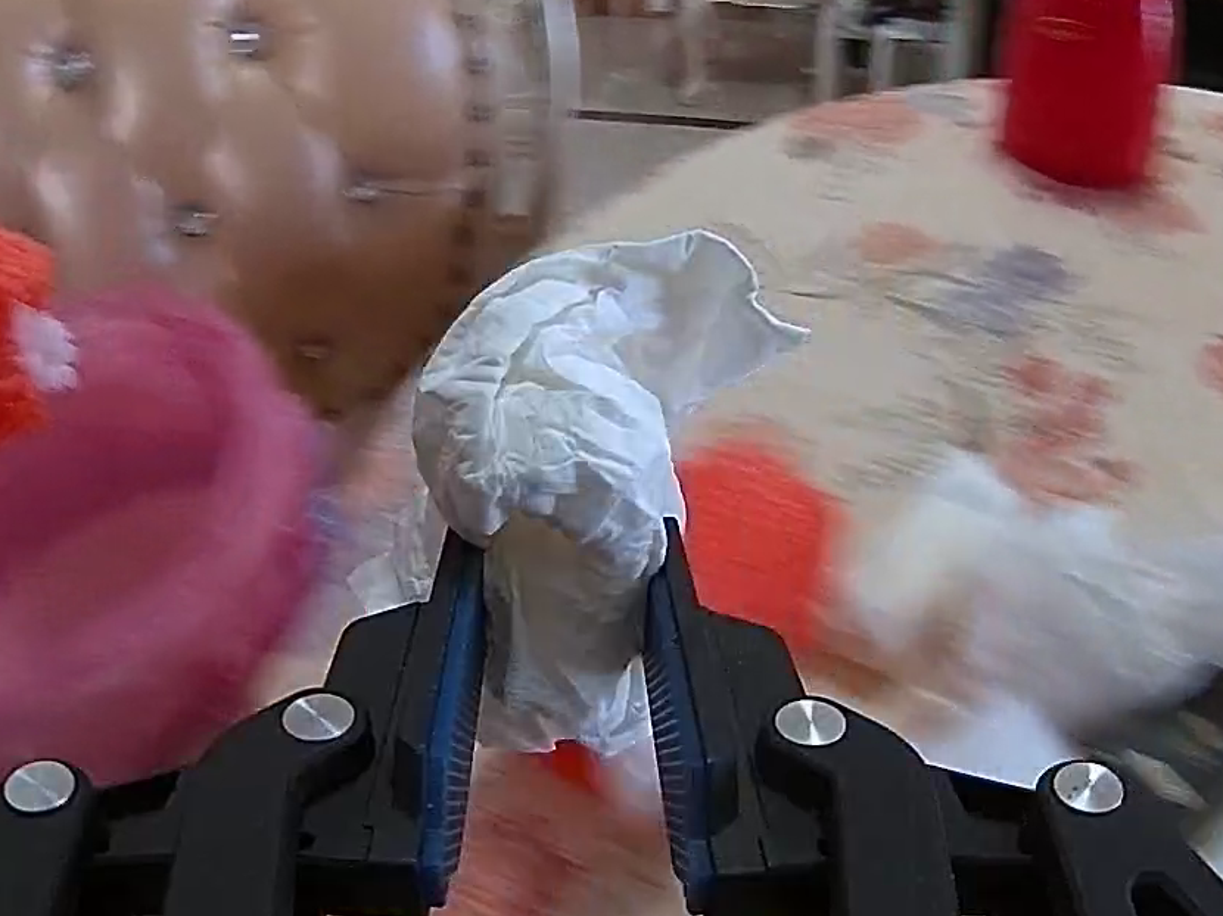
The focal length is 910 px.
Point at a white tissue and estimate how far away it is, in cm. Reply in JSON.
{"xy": [556, 393], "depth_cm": 12.1}
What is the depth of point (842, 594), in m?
0.284
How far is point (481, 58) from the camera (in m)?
0.602
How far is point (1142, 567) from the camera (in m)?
0.225
